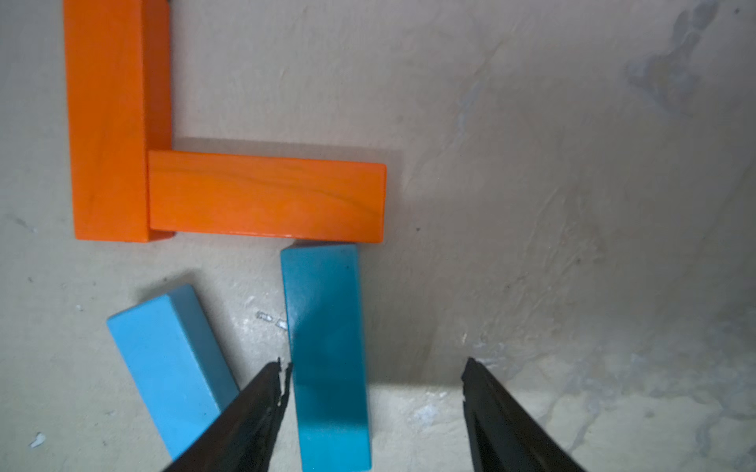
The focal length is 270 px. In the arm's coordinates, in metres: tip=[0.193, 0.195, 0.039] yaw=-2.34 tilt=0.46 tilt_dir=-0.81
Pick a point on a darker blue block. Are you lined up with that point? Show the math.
Darker blue block: pixel (327, 351)
Where the gripper would land: (374, 352)
Gap right in the picture ≈ -0.019 m
Gap up in the picture ≈ 0.008 m
Picture right, in the arm's axes = (cos(yaw), sin(yaw)) = (cos(-2.34), sin(-2.34)) = (-0.696, -0.718)
Picture up, in the arm's axes = (-sin(yaw), cos(yaw)) = (0.718, -0.696)
Move = gap right * picture right + gap up * picture up = -0.019 * (-0.696, -0.718) + 0.008 * (0.718, -0.696) = (0.019, 0.008) m
New position = tip + move = (0.193, 0.195) + (0.019, 0.008) = (0.212, 0.203) m
Distance to move = sqrt(0.019^2 + 0.008^2) = 0.021 m
Lined up (within 0.02 m)? 0.021 >= 0.02, so no
